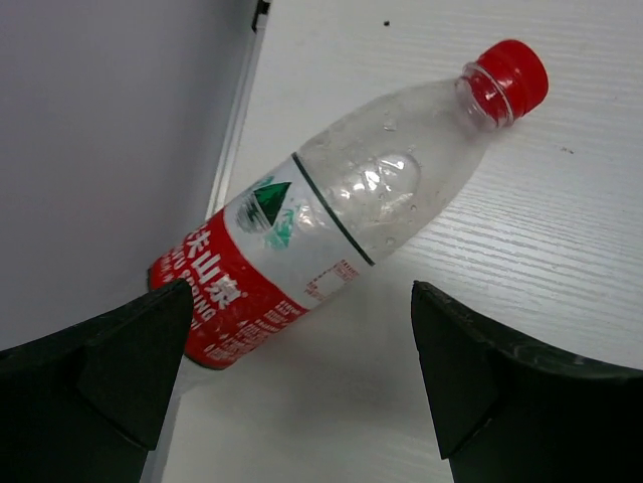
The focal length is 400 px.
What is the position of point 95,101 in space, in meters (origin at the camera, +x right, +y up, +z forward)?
(-0.096, 0.063, 0.172)

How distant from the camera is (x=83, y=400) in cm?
8.2

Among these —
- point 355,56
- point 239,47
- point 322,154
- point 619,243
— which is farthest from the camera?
point 239,47

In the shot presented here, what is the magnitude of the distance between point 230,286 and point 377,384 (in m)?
0.099

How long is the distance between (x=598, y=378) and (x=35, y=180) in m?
0.184

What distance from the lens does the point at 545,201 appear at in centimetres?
19.2

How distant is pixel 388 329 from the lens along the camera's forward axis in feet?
0.675

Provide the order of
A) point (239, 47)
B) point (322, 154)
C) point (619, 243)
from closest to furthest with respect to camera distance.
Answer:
1. point (322, 154)
2. point (619, 243)
3. point (239, 47)

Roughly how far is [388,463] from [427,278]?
3.86 inches

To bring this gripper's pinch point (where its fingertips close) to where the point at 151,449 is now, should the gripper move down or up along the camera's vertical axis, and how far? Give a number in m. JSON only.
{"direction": "down", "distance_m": 0.043}

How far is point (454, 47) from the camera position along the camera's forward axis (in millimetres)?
204

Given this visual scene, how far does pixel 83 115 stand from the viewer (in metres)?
0.168

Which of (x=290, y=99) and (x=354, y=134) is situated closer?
(x=354, y=134)

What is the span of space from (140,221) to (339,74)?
13.6 centimetres

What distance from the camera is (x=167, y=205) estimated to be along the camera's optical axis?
23.3 cm

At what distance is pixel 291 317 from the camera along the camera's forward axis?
0.174 metres

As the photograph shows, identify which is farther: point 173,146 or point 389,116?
point 173,146

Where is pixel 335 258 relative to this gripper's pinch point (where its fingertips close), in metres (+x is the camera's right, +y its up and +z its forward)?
(0.014, 0.012, 0.009)

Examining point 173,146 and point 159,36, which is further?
point 173,146

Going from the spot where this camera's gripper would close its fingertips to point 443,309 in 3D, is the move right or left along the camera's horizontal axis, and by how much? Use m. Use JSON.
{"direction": "right", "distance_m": 0.042}

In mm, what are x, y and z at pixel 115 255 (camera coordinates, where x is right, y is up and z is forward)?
(-103, -5, 204)

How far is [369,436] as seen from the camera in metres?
0.206

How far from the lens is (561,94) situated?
0.192 meters

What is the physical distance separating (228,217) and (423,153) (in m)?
0.086

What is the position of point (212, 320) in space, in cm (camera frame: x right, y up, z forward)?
(-4.2, -3.1, 16.3)

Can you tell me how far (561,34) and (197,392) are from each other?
271mm

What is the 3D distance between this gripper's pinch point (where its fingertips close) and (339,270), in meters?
0.021
